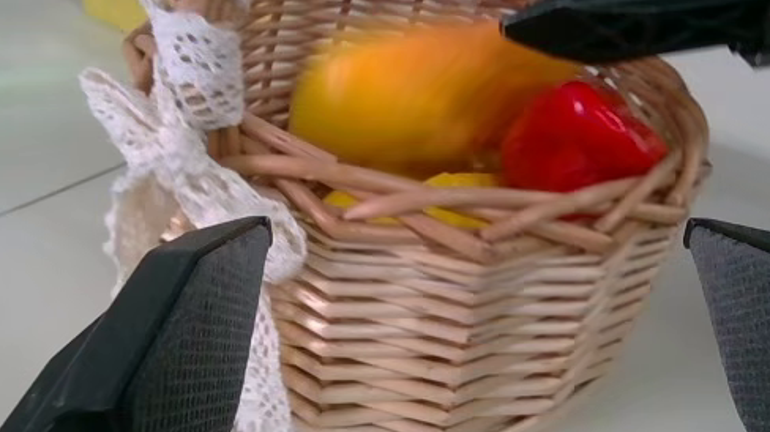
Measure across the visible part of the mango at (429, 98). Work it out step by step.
Actual span ≈ 8.3 cm
Edges: (295, 93), (527, 102)
Apparent span = sqrt((527 - 295)^2 + (102 - 93)^2) = 232 px
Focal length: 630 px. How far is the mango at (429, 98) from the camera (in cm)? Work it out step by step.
Depth = focal length * actual span / apparent span = 630 * 8.3 / 232 = 22.5 cm
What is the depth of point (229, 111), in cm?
14.3
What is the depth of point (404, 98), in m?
0.212
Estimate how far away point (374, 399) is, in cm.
17.7
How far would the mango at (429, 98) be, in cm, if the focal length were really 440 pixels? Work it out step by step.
Depth = focal length * actual span / apparent span = 440 * 8.3 / 232 = 15.7 cm
